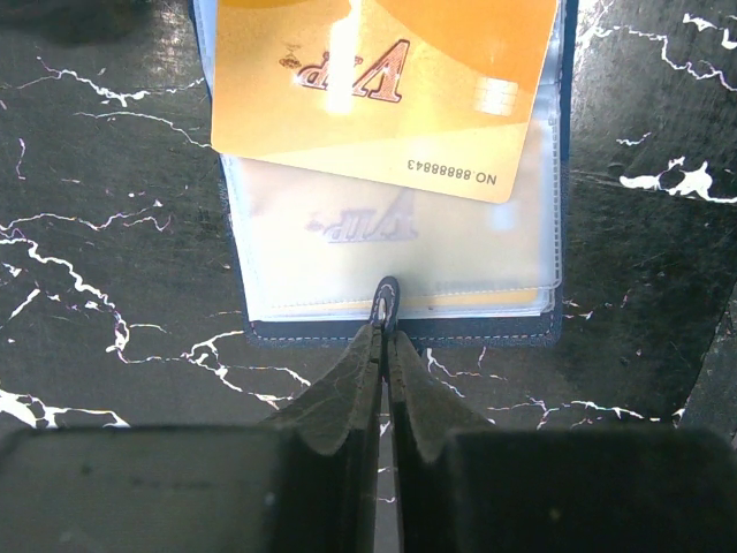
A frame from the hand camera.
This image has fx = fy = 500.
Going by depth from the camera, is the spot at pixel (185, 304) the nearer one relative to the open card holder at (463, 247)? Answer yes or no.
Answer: No.
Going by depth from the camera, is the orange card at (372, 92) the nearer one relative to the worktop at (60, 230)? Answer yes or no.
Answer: Yes.
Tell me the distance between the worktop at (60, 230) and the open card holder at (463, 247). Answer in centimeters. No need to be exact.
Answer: 14
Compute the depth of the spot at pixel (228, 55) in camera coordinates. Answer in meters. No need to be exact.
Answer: 0.13
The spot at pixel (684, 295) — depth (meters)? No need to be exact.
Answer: 0.15
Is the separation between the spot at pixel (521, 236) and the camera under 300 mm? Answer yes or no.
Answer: Yes.
